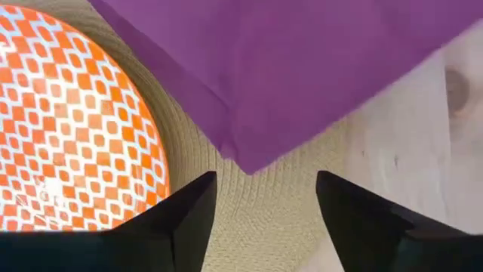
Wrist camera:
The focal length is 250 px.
Prompt: Does the purple napkin @ (x=269, y=65) need to move down or up in the image so that it reaches the red-and-cream plate @ (x=84, y=177)?
Response: down

Prompt: Can you say whether moving the gripper left would take it toward the red-and-cream plate @ (x=84, y=177)? Return a boolean.
Response: true

Prompt: Getting the red-and-cream plate @ (x=84, y=177) to the purple napkin @ (x=269, y=65) means moving it which way on screen, right or left?
Response: right

